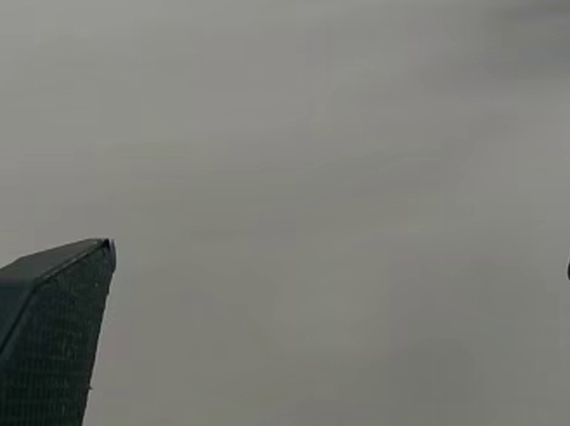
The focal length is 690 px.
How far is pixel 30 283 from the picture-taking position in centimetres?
7.6

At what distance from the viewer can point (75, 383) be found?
3.29 inches

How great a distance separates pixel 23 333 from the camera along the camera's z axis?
0.228 feet

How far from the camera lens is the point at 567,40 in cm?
27.0
